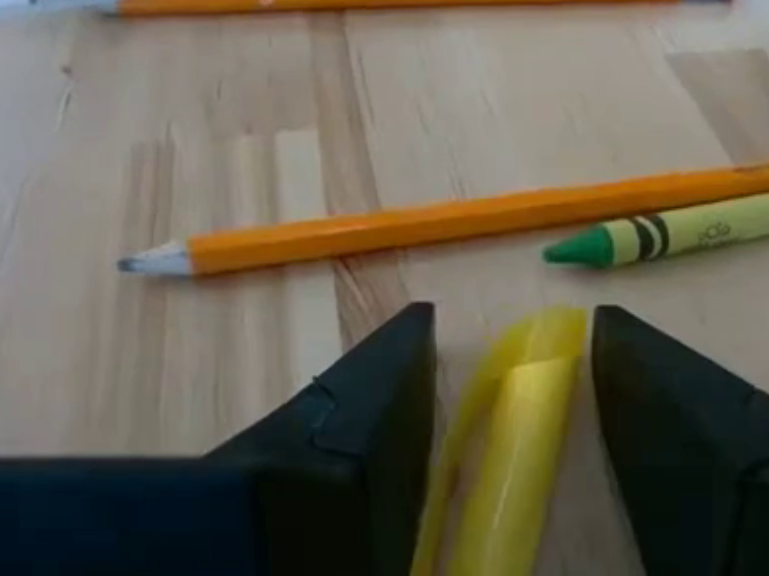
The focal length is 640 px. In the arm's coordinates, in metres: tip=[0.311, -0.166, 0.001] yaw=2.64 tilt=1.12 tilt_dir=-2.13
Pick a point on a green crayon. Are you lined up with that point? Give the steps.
Green crayon: at (746, 221)
Spot straight below the gripper: (523, 338)
Error right in the image ≈ 0.046 m
Error up in the image ≈ 0.028 m
Image right, in the arm's axes = (cos(yaw), sin(yaw)) = (cos(2.64), sin(2.64)) = (-0.877, 0.481)
Image up, in the arm's axes = (-sin(yaw), cos(yaw)) = (-0.481, -0.877)
Move = error right * image right + error up * image up = 0.046 * (-0.877, 0.481) + 0.028 * (-0.481, -0.877) = (-0.054, -0.002) m
Goal = tip + move = (0.311, -0.166) + (-0.054, -0.002) = (0.257, -0.168) m
Length of the move = sqrt((-0.054)^2 + (-0.002)^2) = 0.054 m
Lined up (within 0.02 m)? 0.054 >= 0.02, so no
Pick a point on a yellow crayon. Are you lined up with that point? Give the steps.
Yellow crayon: at (508, 429)
Spot straight below the gripper: (523, 338)
Error right in the image ≈ -0.004 m
Error up in the image ≈ -0.018 m
Image right, in the arm's axes = (cos(yaw), sin(yaw)) = (cos(2.64), sin(2.64)) = (-0.877, 0.481)
Image up, in the arm's axes = (-sin(yaw), cos(yaw)) = (-0.481, -0.877)
Move = error right * image right + error up * image up = -0.004 * (-0.877, 0.481) + (-0.018) * (-0.481, -0.877) = (0.012, 0.014) m
Goal = tip + move = (0.311, -0.166) + (0.012, 0.014) = (0.323, -0.152) m
Length of the move = sqrt(0.012^2 + 0.014^2) = 0.018 m
Lined up (within 0.02 m)? 0.018 < 0.02, so yes
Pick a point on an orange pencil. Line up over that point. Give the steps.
Orange pencil: at (500, 223)
Spot straight below the gripper: (523, 338)
Error right in the image ≈ -0.003 m
Error up in the image ≈ 0.024 m
Image right, in the arm's axes = (cos(yaw), sin(yaw)) = (cos(2.64), sin(2.64)) = (-0.877, 0.481)
Image up, in the arm's axes = (-sin(yaw), cos(yaw)) = (-0.481, -0.877)
Move = error right * image right + error up * image up = -0.003 * (-0.877, 0.481) + 0.024 * (-0.481, -0.877) = (-0.009, -0.022) m
Goal = tip + move = (0.311, -0.166) + (-0.009, -0.022) = (0.302, -0.188) m
Length of the move = sqrt((-0.009)^2 + (-0.022)^2) = 0.024 m
Lined up already (within 0.02 m)? 0.024 >= 0.02, so no
